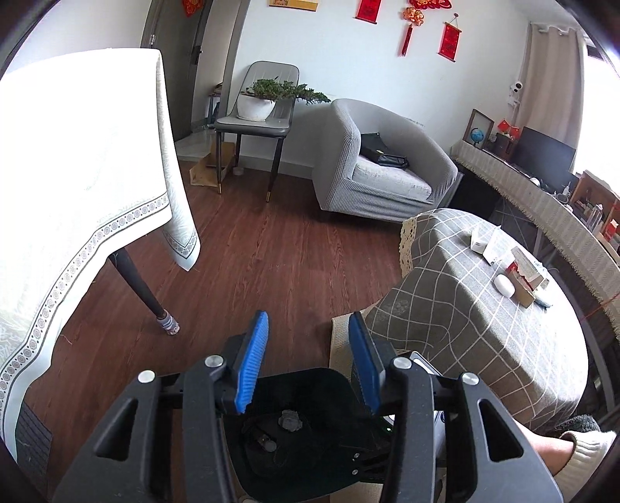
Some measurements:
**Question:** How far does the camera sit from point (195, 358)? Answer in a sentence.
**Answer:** From the viewpoint of this photo, point (195, 358) is 59.1 cm away.

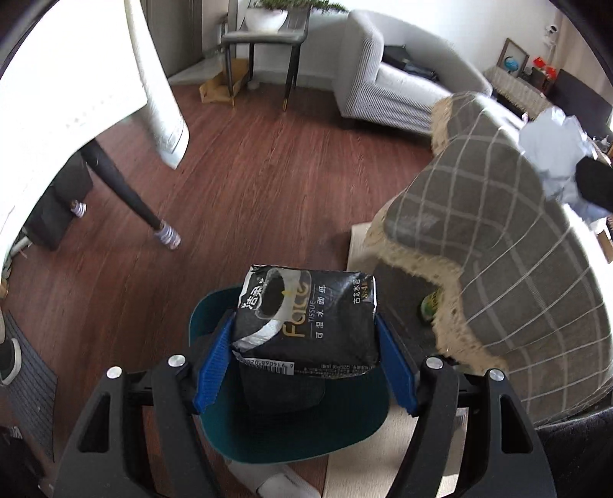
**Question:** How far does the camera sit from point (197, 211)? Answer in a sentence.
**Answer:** From the viewpoint of this photo, point (197, 211) is 68.1 cm away.

